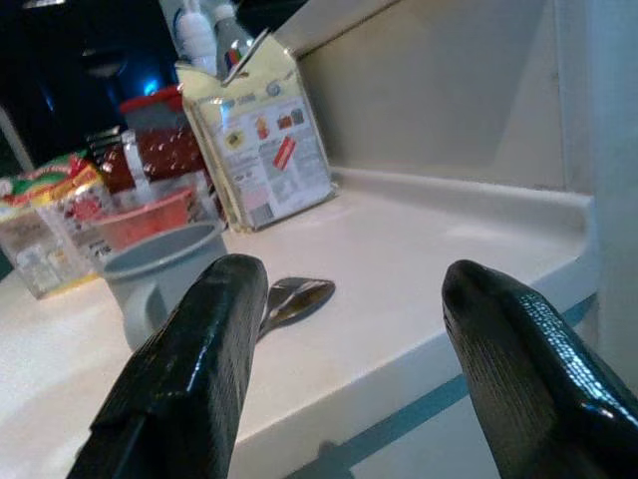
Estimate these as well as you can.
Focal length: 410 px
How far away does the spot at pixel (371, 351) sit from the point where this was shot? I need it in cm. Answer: Maybe 24.1 centimeters.
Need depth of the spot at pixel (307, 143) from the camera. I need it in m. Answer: Its depth is about 0.541 meters.
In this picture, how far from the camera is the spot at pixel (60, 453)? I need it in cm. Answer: 22.8 centimeters, roughly.
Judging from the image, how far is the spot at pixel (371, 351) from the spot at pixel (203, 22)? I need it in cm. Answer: Roughly 68.5 centimeters.
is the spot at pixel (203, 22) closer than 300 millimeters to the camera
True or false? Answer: false
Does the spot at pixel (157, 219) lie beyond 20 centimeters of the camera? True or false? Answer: true
